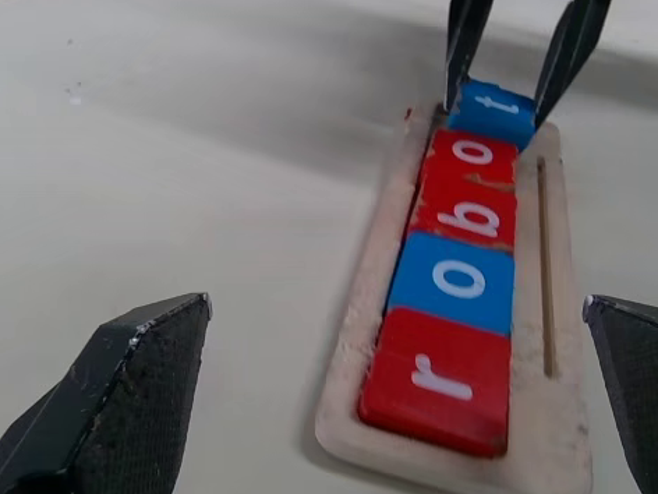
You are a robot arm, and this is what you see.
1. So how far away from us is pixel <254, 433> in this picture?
About 119 mm
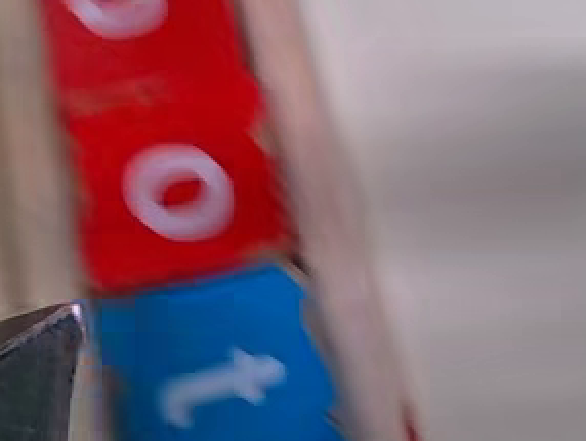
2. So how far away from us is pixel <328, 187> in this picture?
About 139 mm
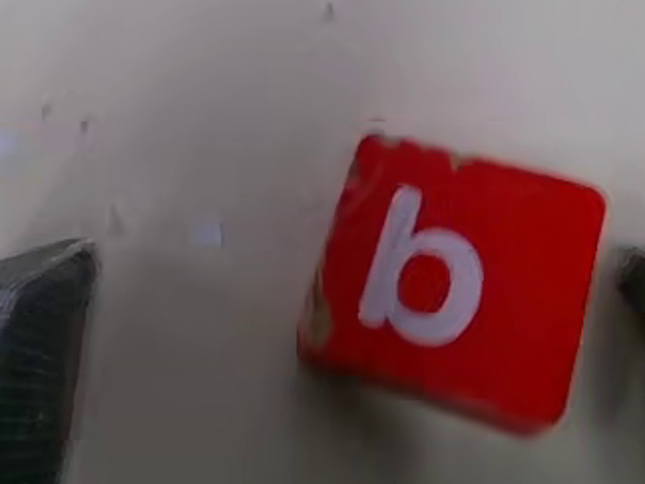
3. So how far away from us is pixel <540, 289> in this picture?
About 94 mm
